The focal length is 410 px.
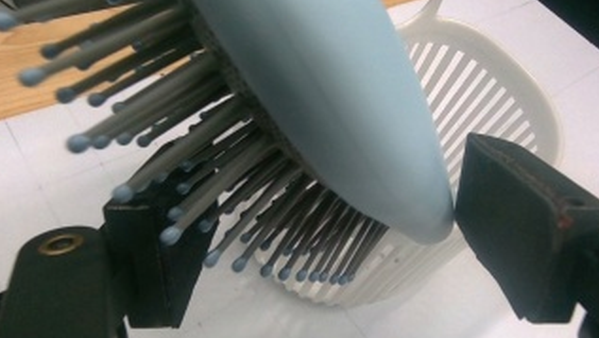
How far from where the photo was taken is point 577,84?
362 mm

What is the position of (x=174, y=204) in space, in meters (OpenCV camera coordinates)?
(-0.024, 0.007, 0.079)

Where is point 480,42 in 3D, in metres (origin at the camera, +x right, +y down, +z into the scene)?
(0.088, -0.061, 0.198)

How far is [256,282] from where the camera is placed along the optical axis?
7.85 inches

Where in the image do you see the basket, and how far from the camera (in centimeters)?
(505, 104), 19.9 centimeters

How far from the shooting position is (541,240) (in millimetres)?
76

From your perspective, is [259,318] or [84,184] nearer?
[259,318]

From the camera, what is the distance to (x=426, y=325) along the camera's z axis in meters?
0.20

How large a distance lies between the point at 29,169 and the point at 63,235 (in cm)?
16.7

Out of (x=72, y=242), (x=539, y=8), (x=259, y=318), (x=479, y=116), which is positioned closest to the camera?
(x=72, y=242)

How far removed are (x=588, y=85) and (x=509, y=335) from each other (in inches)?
10.77

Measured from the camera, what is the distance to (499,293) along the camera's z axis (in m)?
0.22

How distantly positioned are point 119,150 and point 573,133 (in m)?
0.33

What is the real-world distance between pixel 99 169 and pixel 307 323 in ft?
0.44

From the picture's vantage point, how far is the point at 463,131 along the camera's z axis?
0.22m

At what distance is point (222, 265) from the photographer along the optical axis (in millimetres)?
201

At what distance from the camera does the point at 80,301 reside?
61 mm
